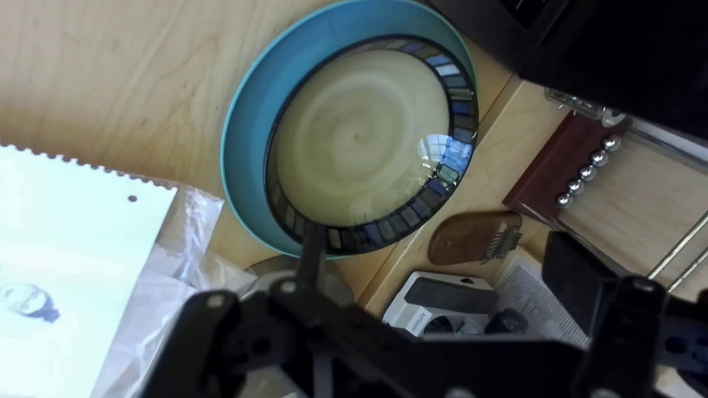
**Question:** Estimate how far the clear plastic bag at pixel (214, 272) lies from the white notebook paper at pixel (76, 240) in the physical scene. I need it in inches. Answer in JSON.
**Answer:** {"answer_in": 4.4}

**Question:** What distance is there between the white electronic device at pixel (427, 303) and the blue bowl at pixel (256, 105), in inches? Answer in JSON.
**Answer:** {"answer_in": 13.7}

